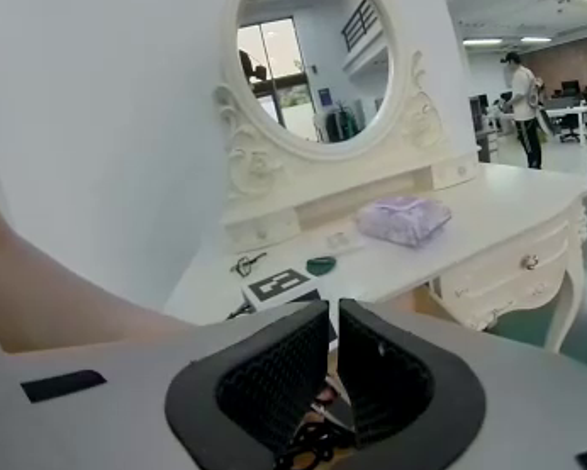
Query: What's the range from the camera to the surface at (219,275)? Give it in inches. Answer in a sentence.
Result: The camera is 21.8 inches from the surface at (219,275).
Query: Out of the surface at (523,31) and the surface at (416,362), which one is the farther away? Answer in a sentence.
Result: The surface at (523,31) is more distant.
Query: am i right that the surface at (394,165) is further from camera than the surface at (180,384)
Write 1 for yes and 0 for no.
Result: 1
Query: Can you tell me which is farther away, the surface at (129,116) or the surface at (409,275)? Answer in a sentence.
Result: The surface at (129,116), it's more distant.
